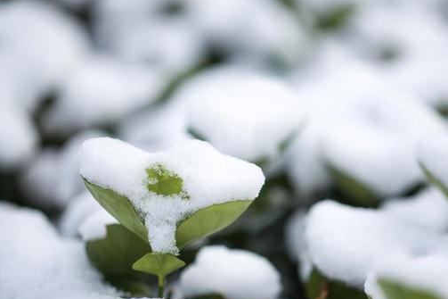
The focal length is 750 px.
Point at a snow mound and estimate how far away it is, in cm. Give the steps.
Position in the image: (173, 162)
Edges: (80, 171), (258, 191)
Size in the image = √((258 − 80)² + (191 − 171)²) = 179 px
Real size ≈ 5.8 cm
Distance from the camera = focal length × real size / size in the image = 750 × 5.8 / 179 = 24.3 cm
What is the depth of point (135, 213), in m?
0.242
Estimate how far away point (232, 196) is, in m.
0.238
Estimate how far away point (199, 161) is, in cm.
24.5
